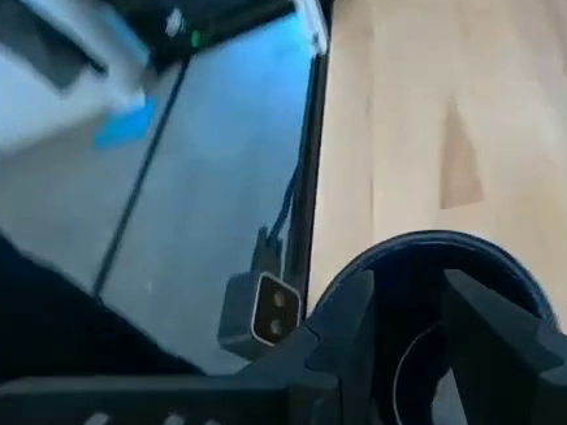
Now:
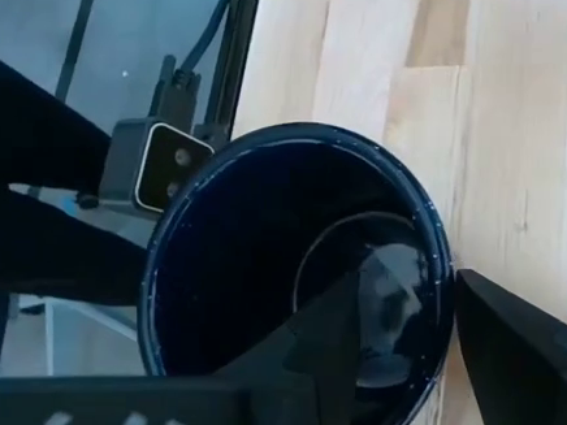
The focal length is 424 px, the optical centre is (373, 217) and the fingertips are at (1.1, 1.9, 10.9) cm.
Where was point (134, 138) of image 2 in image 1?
[245, 286]
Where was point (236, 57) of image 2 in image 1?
[302, 231]
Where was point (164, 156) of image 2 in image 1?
[267, 299]
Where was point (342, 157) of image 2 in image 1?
[442, 255]
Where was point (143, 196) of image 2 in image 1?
[257, 331]
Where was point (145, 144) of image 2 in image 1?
[255, 289]
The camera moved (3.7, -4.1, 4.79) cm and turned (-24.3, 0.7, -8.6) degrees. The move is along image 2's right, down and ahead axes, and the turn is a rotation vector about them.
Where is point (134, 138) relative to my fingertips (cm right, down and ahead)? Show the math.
Same point in image 1: (245, 286)
Lens distortion: small
With the camera's turn undone = (245, 286) rotated by (24.3, -0.7, 8.6) degrees = (240, 82)
Shift in x = 240 - 134 = 106 px
Pixels from centre = 240 - 373 = -133 px
Depth = (focal length * move right - pixels from centre * move ahead) / shift = (424 * 3.7 - (-133) * 4.79) / 106 = (1568.8 - (-637.07)) / 106 = 2205.87 / 106 = 20.8 cm
Right of the camera ≈ -11.9 cm
Down from the camera ≈ -3.9 cm
From the fingertips = (right, down, depth) - fingertips = (-11.9, -3.9, 20.8) - (1.1, 1.9, 10.9) = (-13.0, -5.8, 9.9) cm
Would closing now pinch that exact spot? no
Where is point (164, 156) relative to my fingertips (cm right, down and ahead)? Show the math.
Same point in image 1: (267, 299)
Lens distortion: small
With the camera's turn undone = (267, 299) rotated by (24.3, -0.7, 8.6) degrees = (262, 99)
Shift in x = 262 - 164 = 98 px
Pixels from centre = 262 - 373 = -111 px
Depth = (focal length * move right - pixels from centre * move ahead) / shift = (424 * 3.7 - (-111) * 4.79) / 98 = (1568.8 - (-531.69)) / 98 = 2100.49 / 98 = 21.4 cm
Right of the camera = (x - centre x) * depth / focal length = (164 - 373) * 21.4 / 424 = -10.5 cm
Down from the camera = (y - centre y) * depth / focal length = (156 - 217) * 21.4 / 424 = -3.1 cm
From the fingertips = (right, down, depth) - fingertips = (-10.5, -3.1, 21.4) - (1.1, 1.9, 10.9) = (-11.6, -5.0, 10.5) cm
Would closing now pinch that exact spot? no
